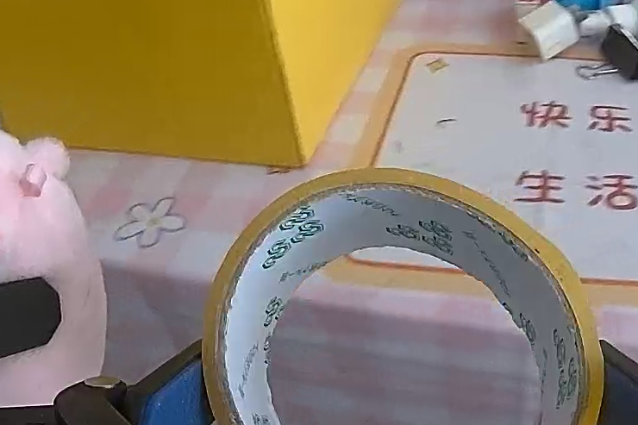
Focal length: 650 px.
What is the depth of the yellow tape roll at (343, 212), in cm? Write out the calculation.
Actual span ~ 7.9 cm
Edge pixels: (203, 347), (598, 347)
Span in the image = 598 - 203 = 395 px
Distance = focal length * actual span / span in the image = 650 * 7.9 / 395 = 13.0 cm
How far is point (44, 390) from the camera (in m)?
0.146
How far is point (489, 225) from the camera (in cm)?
13.8
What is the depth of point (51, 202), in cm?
14.6
